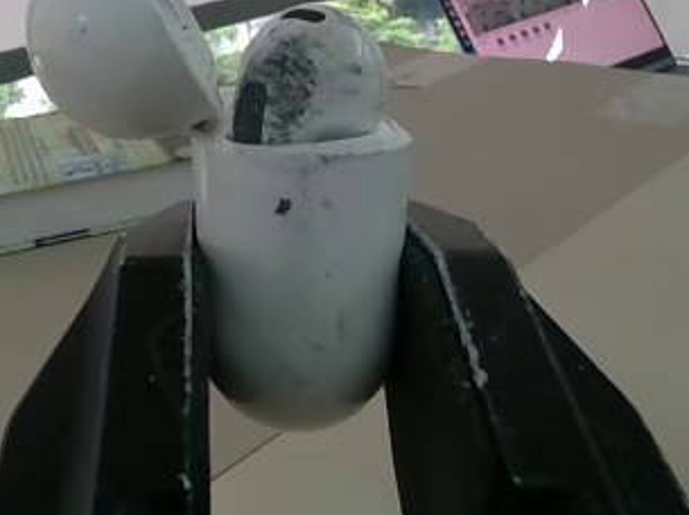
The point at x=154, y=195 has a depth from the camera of 48 cm.
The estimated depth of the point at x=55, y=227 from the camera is 46 cm.
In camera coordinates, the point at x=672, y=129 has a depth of 56 cm.
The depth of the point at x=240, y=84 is 8 cm.
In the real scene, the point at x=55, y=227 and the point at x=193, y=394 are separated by 42 cm, point to point.
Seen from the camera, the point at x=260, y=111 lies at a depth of 8 cm.
